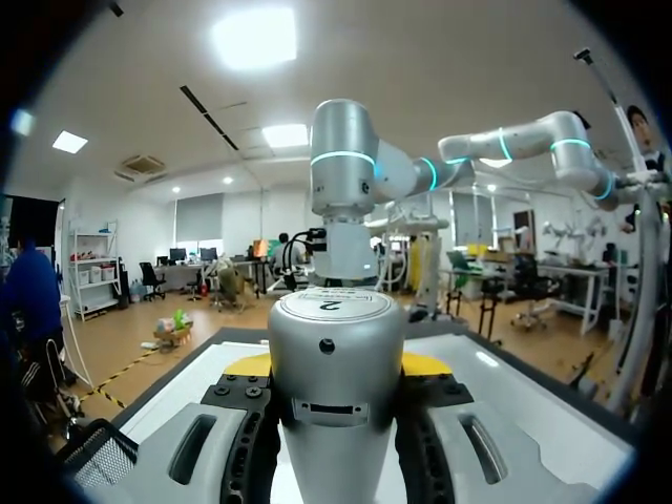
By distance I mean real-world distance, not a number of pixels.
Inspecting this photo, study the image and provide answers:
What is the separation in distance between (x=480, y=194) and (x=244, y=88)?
16.109ft

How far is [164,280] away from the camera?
12.664 ft

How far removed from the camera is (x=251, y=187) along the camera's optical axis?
4.601 m

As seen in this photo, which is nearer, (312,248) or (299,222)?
(312,248)

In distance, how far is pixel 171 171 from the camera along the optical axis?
3.156 m

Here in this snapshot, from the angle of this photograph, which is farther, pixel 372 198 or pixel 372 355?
pixel 372 198

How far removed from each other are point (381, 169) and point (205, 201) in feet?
17.803

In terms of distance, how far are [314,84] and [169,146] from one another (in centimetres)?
236.2

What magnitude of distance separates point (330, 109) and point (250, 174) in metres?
4.346

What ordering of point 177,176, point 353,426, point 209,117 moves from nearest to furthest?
point 353,426, point 209,117, point 177,176

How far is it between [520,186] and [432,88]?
373.6 cm

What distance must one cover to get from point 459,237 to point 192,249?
6.154 m

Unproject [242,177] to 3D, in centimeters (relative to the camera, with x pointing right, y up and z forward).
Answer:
(-205.4, 169.5, 405.0)

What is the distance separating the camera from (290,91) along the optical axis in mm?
1803

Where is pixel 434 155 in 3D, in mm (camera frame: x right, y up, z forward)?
(1698, 1911, 3512)

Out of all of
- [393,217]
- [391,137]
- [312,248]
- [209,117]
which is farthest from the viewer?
[391,137]

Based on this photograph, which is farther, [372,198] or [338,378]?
[372,198]

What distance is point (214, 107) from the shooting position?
1763 millimetres

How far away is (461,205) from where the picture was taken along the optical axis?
4381mm

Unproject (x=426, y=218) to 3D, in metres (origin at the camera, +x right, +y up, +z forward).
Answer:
(0.740, 0.357, 1.813)

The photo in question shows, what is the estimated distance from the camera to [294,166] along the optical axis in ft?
12.508

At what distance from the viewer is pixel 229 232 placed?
4560mm

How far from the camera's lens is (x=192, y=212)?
4.413 meters
